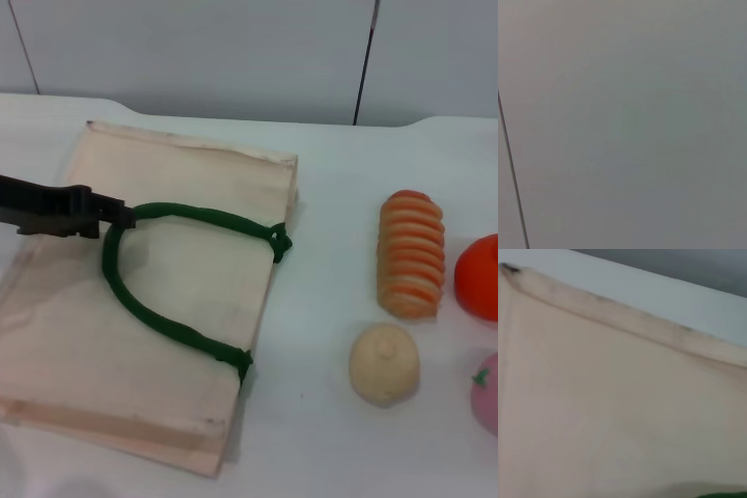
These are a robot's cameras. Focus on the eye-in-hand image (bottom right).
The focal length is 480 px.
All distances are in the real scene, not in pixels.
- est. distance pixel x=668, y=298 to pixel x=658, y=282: 1.6 centimetres.
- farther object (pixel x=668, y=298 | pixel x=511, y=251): Pixel x=668, y=298.
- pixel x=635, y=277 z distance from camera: 38.7 centimetres.
